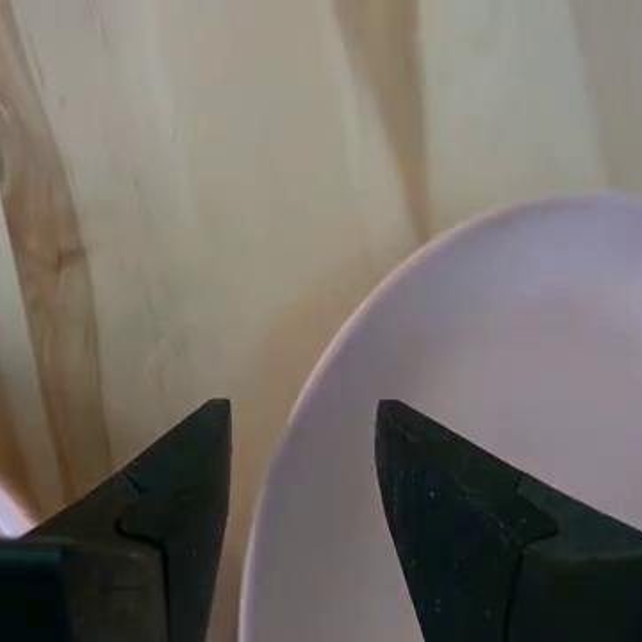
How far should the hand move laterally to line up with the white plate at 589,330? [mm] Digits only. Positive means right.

84

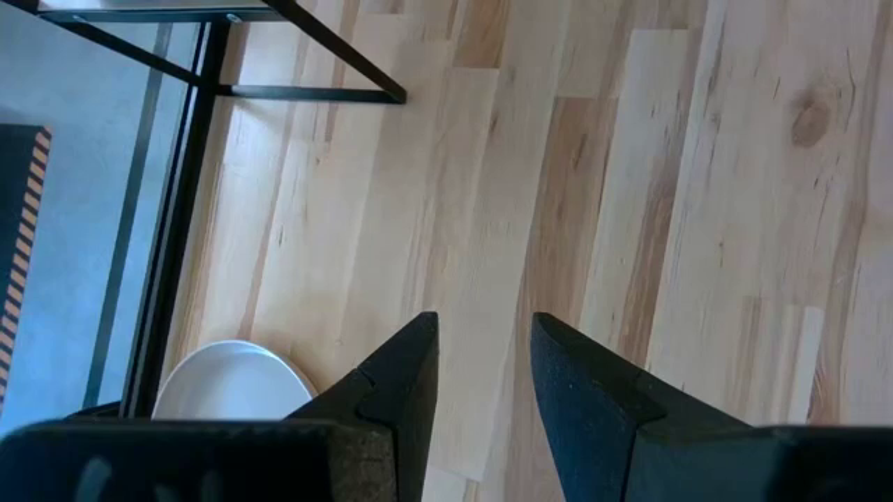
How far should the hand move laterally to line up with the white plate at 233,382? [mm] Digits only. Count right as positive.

-198

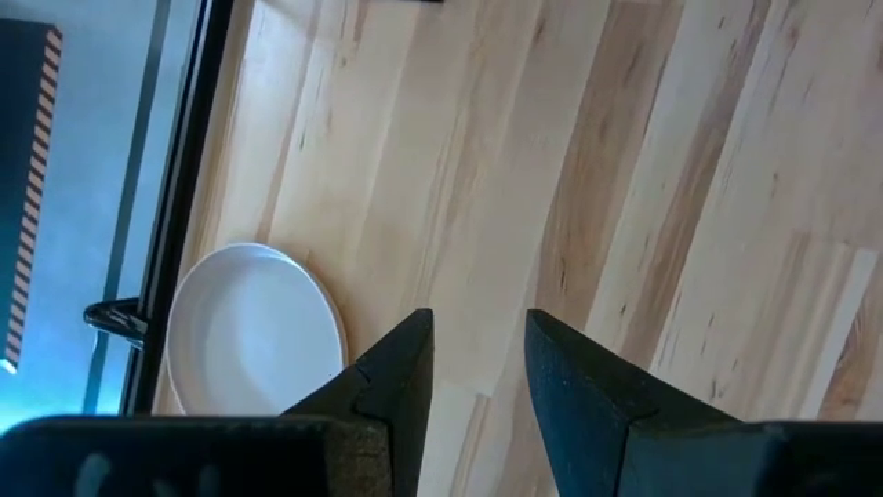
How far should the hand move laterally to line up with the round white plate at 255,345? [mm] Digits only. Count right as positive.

-175

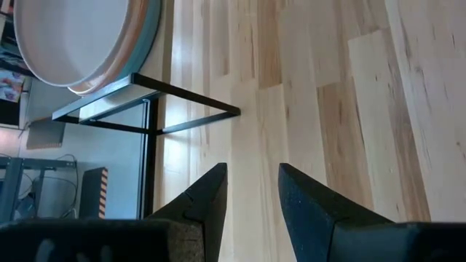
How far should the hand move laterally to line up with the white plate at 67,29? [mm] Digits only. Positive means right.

-241

